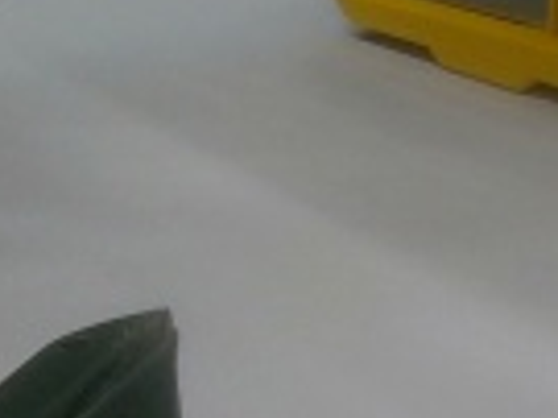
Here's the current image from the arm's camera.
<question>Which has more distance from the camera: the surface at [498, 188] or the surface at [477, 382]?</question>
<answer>Farther: the surface at [498, 188]</answer>
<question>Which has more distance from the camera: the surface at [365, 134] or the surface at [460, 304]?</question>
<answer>Farther: the surface at [365, 134]</answer>
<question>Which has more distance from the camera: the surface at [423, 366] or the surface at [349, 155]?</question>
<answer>Farther: the surface at [349, 155]</answer>
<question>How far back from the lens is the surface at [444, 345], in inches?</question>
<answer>Close to 9.4 inches.</answer>
